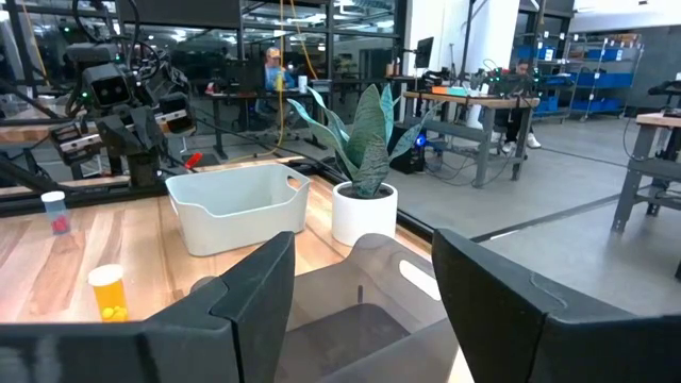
How far must the jaws travel forward to reach the level of the pale translucent plastic tub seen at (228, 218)?
A: 32.5cm B: 23.2cm
A
By how much, and which way, is the pale translucent plastic tub off to the side of the gripper?
A: left 15.8cm B: right 15.8cm
A
